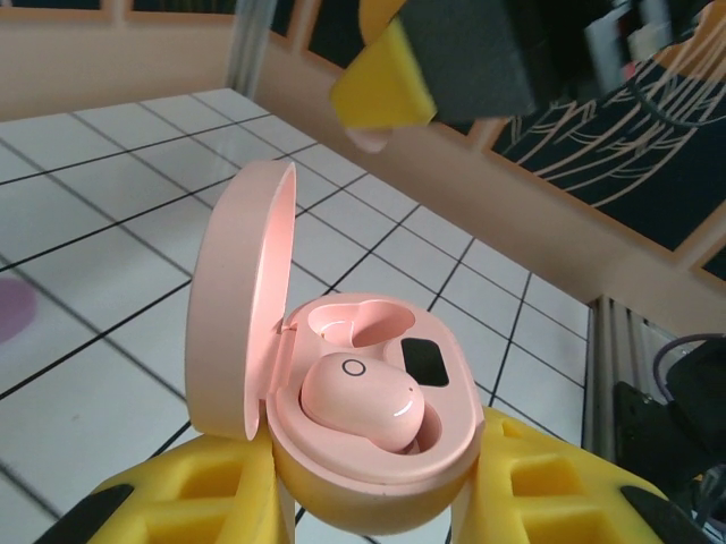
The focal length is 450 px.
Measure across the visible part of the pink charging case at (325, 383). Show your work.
True size ≈ 5.5 cm
Endpoints: (200, 250), (444, 508)
Size in pixels = √((444 − 200)² + (508 − 250)²) = 355 px
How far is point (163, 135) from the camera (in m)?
0.589
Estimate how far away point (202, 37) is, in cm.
69.7
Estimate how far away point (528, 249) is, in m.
0.739
